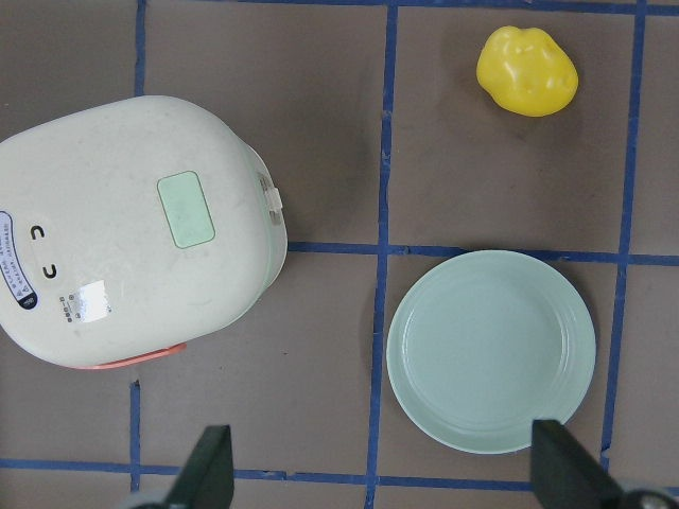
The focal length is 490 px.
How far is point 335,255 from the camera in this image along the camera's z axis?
49.8 centimetres

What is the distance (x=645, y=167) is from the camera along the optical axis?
48.5 cm

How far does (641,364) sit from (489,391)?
0.517 feet

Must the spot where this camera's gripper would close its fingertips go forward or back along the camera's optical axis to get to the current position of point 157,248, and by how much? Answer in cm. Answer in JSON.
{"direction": "forward", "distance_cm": 14.9}

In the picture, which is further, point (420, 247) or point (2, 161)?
point (420, 247)

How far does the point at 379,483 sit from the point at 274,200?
12.45 inches

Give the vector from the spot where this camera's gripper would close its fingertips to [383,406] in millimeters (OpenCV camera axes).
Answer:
(31, 99, 349)

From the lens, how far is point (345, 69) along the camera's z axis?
1.586 ft

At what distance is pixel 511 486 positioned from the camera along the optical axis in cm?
51.1

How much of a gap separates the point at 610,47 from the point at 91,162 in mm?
473

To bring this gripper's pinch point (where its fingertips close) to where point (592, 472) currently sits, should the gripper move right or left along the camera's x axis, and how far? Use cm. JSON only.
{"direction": "right", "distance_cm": 4.8}

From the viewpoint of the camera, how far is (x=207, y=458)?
12.5 centimetres

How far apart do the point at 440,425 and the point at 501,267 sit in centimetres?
17.0

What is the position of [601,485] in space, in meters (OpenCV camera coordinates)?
(0.059, 0.053, 0.113)

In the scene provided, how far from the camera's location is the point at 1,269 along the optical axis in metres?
0.311

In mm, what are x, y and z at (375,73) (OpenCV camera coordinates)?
(33, -177, 483)

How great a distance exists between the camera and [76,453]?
1.703 ft

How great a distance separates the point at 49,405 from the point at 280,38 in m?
0.446

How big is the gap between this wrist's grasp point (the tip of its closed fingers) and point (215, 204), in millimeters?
197

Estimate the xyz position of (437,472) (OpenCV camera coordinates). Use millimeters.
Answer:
(100, 227, 513)

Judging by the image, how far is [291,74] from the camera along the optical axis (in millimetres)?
485

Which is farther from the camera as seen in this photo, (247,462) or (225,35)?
(247,462)

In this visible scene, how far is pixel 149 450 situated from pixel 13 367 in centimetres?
16.6

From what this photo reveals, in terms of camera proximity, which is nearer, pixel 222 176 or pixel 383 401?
pixel 222 176

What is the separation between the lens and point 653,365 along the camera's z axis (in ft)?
1.640
